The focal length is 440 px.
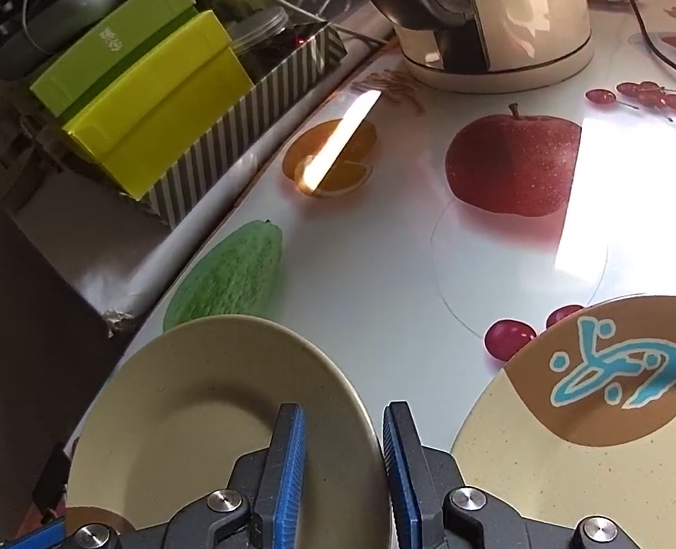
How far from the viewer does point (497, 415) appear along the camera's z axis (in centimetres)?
12.9

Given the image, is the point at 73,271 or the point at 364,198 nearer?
the point at 364,198

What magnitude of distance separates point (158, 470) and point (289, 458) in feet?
0.305

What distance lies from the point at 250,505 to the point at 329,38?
0.365 meters

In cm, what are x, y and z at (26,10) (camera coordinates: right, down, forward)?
(-26.8, -23.5, 25.3)

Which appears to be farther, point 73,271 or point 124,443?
point 73,271

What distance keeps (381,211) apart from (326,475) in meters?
0.144

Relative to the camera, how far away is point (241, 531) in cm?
7.1

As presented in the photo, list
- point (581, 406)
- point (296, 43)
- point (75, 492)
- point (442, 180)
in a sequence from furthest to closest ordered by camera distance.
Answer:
point (296, 43), point (442, 180), point (75, 492), point (581, 406)

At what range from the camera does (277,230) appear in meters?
0.247

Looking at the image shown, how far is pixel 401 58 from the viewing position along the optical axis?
316 mm

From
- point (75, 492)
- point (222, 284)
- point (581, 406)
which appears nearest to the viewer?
point (581, 406)

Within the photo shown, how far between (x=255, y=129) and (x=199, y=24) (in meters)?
0.101

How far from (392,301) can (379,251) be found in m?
0.030

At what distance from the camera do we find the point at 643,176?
0.172m

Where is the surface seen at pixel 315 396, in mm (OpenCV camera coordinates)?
(-7, 37, 129)

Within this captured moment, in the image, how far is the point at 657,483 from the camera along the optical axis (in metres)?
0.100

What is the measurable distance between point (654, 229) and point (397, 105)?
18.1 cm

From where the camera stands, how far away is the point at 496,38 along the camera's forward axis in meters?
0.217

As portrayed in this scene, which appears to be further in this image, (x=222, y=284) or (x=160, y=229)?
(x=160, y=229)

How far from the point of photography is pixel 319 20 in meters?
0.377

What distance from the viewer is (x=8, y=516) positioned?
0.734 m

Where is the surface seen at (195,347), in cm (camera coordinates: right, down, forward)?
(-5.6, 2.8, 16.2)
